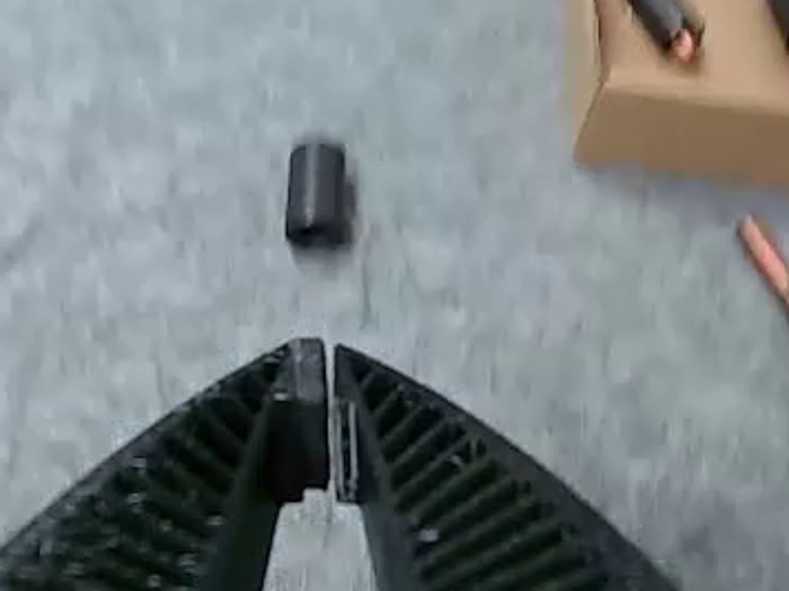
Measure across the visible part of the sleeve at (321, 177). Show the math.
True span ≈ 3.5 cm
Edge pixels: (321, 138), (321, 249)
Span in the image = 249 − 138 = 111 px
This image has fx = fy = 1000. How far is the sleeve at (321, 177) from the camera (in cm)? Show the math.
Depth = focal length × true span ÷ span in the image = 1000 × 3.5 ÷ 111 = 31.5 cm
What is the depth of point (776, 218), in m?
0.33
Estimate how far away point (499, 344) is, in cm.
29.7
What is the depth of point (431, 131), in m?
0.35
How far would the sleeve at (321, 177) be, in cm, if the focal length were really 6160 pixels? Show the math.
Depth = focal length × true span ÷ span in the image = 6160 × 3.5 ÷ 111 = 194.2 cm
